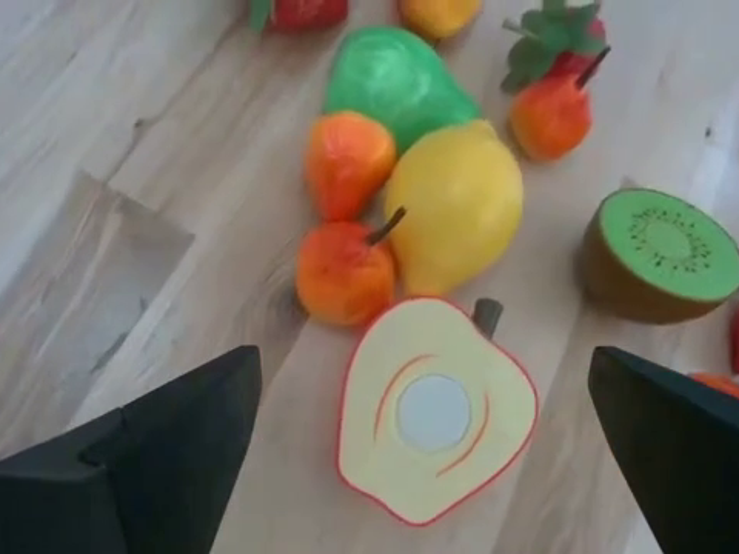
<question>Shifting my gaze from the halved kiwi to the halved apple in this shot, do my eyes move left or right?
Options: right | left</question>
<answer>left</answer>
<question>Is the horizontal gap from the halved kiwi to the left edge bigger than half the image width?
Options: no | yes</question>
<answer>yes</answer>
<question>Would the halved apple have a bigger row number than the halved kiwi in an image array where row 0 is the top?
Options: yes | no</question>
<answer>yes</answer>
